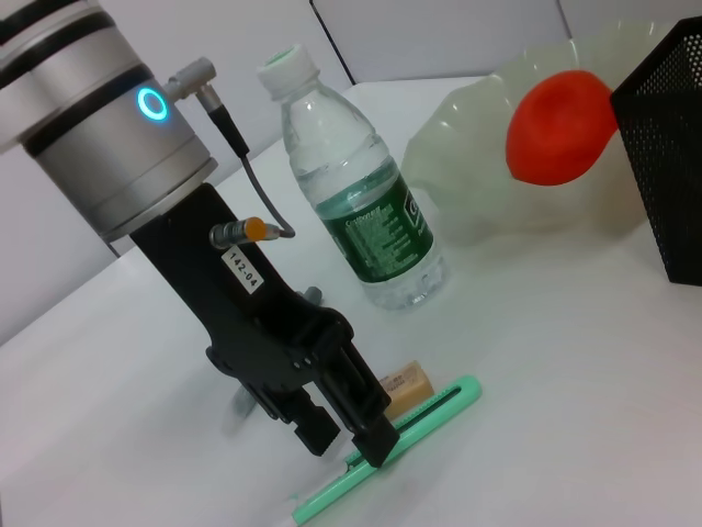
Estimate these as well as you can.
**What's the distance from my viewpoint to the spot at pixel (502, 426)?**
12.9 in.

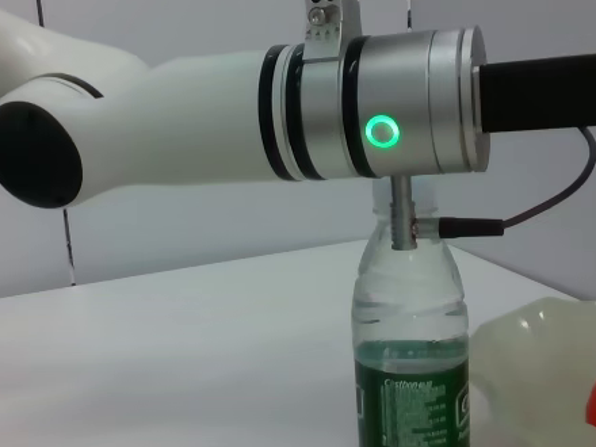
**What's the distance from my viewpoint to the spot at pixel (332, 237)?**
38.1 in.

